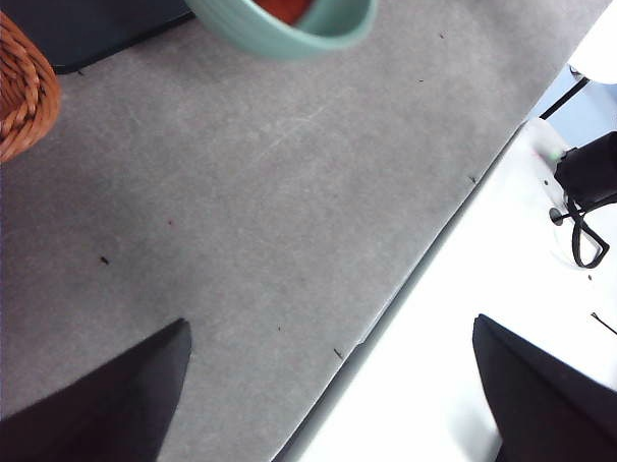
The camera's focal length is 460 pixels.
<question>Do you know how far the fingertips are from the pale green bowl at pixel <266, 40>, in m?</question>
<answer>0.191 metres.</answer>
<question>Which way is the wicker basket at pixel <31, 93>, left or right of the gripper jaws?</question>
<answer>Left.</answer>
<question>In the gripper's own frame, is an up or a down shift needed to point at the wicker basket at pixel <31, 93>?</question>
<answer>Up.</answer>
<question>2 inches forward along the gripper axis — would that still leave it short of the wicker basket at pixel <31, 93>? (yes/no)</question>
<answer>Yes.</answer>
